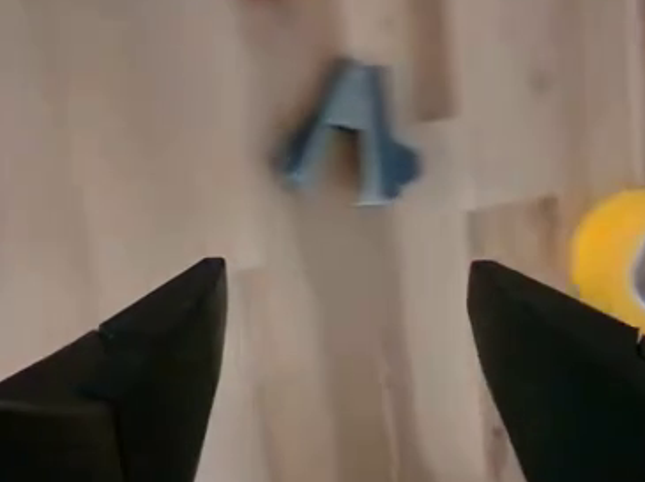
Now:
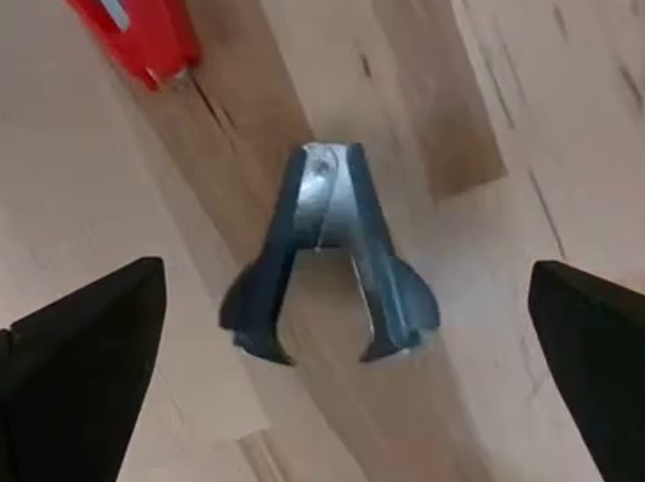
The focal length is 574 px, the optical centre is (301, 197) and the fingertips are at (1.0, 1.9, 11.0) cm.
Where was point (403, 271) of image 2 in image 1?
[392, 152]
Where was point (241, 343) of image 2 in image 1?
[276, 180]
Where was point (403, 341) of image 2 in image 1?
[378, 199]
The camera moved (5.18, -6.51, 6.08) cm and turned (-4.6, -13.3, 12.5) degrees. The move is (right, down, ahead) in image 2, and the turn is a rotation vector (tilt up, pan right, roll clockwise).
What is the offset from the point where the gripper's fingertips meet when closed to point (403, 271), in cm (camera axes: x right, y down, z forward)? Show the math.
Match in image 1: (392, 152)
Lens distortion: small
Corrected for the turn = (392, 152) rotated by (4.6, 13.3, -12.5) degrees = (519, 65)
Disparity in y = 65 - 271 = -206 px
Pixels from centre = 65 - 197 = -132 px
Depth = (focal length * move down - pixels from centre * move ahead) / disparity = (574 * (-6.51) - (-132) * 6.08) / (-206) = (-3736.74 - (-802.56)) / (-206) = -2934.18 / (-206) = 14.2 cm
Right of the camera = (x - centre x) * depth / focal length = (403 - 301) * 14.2 / 574 = 2.5 cm
Down from the camera = (y - centre y) * depth / focal length = (271 - 197) * 14.2 / 574 = 1.8 cm
From the fingertips = (right, down, depth) - fingertips = (2.5, 1.8, 14.2) - (1.0, 1.9, 11.0) = (1.5, -0.1, 3.2) cm
Between the fingers? no
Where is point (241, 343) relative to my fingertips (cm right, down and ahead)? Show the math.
Match in image 1: (276, 180)
Lens distortion: small
Corrected for the turn = (276, 180) rotated by (4.6, 13.3, -12.5) degrees = (401, 124)
Disparity in y = 124 - 343 = -219 px
Pixels from centre = 124 - 197 = -73 px
Depth = (focal length * move down - pixels from centre * move ahead) / disparity = (574 * (-6.51) - (-73) * 6.08) / (-219) = (-3736.74 - (-443.84)) / (-219) = -3292.9 / (-219) = 15.0 cm
Right of the camera = (x - centre x) * depth / focal length = (241 - 301) * 15.0 / 574 = -1.6 cm
Down from the camera = (y - centre y) * depth / focal length = (343 - 197) * 15.0 / 574 = 3.8 cm
From the fingertips = (right, down, depth) - fingertips = (-1.6, 3.8, 15.0) - (1.0, 1.9, 11.0) = (-2.6, 1.9, 4.0) cm
Between the fingers? no
